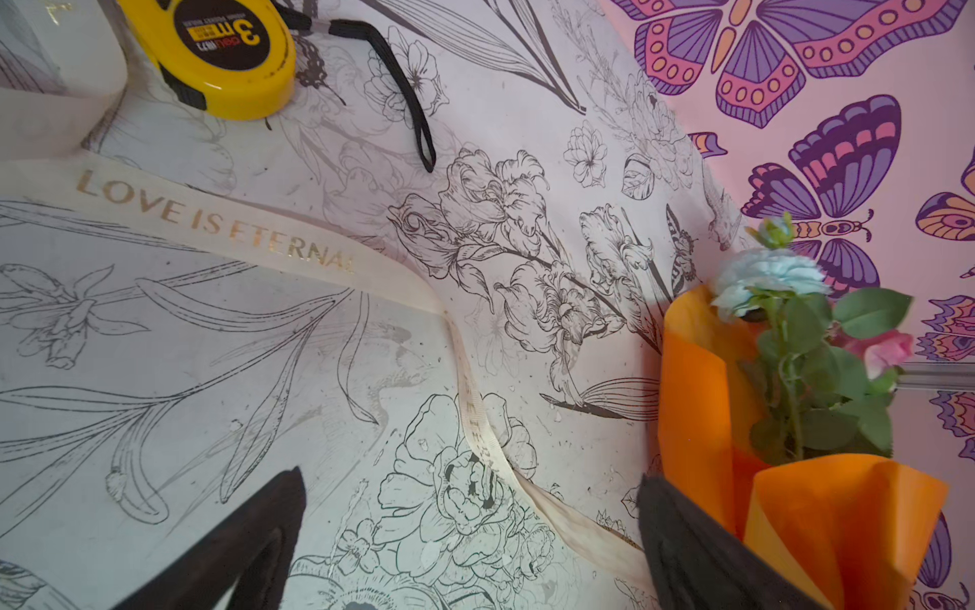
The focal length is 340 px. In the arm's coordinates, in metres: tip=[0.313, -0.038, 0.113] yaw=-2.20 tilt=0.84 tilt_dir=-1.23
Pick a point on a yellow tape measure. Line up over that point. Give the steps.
Yellow tape measure: pixel (223, 47)
Where the gripper would land: (359, 437)
Gap right in the picture: about -0.076 m
Gap up in the picture: about 0.162 m
Picture right, in the arm's axes = (cos(yaw), sin(yaw)) = (cos(-2.20), sin(-2.20)) = (-0.589, -0.808)
Picture up, in the arm's axes = (-sin(yaw), cos(yaw)) = (0.808, -0.589)
Move = gap right * picture right + gap up * picture up = -0.076 * (-0.589, -0.808) + 0.162 * (0.808, -0.589) = (0.176, -0.034) m
Goal = tip + move = (0.313, -0.038) + (0.176, -0.034) = (0.489, -0.072) m
Length of the move = sqrt(0.176^2 + (-0.034)^2) = 0.179 m
Lined up to begin with (within 0.02 m)? 0.179 >= 0.02, so no
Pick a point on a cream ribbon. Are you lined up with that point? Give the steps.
Cream ribbon: pixel (223, 225)
Where the gripper would land: (359, 437)
Gap right in the picture: about -0.069 m
Gap up in the picture: about 0.095 m
Picture right, in the arm's axes = (cos(yaw), sin(yaw)) = (cos(-2.20), sin(-2.20)) = (-0.589, -0.808)
Picture up, in the arm's axes = (-sin(yaw), cos(yaw)) = (0.808, -0.589)
Move = gap right * picture right + gap up * picture up = -0.069 * (-0.589, -0.808) + 0.095 * (0.808, -0.589) = (0.117, 0.000) m
Goal = tip + move = (0.313, -0.038) + (0.117, 0.000) = (0.430, -0.038) m
Length of the move = sqrt(0.117^2 + 0.000^2) = 0.117 m
Lined up (within 0.02 m)? 0.117 >= 0.02, so no
